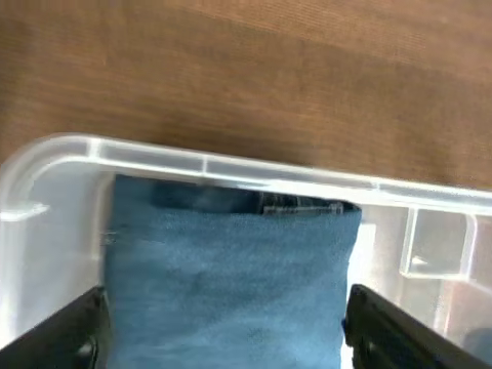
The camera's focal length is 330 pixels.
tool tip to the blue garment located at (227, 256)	4.0 inches
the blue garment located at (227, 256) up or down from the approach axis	down
